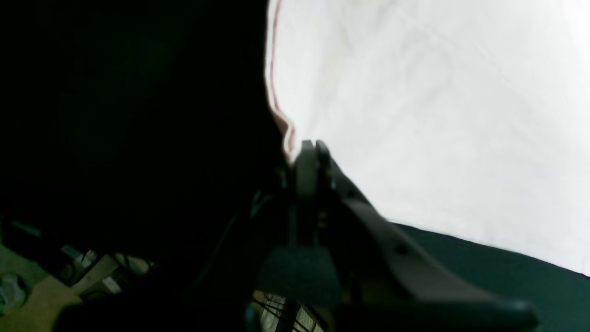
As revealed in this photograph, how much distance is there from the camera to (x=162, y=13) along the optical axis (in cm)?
12.1

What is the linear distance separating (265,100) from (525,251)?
8.97 inches

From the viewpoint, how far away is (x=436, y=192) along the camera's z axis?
0.163 meters

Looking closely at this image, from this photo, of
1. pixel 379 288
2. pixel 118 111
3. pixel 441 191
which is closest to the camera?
pixel 379 288

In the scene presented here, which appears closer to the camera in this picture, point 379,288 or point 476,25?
point 379,288

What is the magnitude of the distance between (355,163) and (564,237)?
0.208 metres

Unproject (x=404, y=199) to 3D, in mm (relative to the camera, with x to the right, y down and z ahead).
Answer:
(65, 19, 156)

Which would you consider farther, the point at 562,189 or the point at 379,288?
the point at 562,189

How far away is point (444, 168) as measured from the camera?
165 mm

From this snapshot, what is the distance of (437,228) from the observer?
16.1 cm

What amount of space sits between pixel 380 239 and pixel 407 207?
0.101m

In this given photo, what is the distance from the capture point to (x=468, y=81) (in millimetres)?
175

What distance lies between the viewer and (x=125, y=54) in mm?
115

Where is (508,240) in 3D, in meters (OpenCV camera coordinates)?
(0.157, 0.054, 0.187)

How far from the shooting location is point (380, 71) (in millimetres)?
154

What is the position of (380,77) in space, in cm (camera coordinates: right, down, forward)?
(5.0, -5.6, 15.4)

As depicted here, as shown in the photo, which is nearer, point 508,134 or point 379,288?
point 379,288

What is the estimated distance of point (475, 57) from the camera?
0.582 ft

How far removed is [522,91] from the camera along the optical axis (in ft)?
0.635

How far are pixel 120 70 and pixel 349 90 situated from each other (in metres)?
0.116

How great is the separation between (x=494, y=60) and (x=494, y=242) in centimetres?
13.4

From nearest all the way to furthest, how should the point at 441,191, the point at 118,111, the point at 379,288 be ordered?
the point at 379,288, the point at 118,111, the point at 441,191

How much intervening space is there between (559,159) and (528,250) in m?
0.085
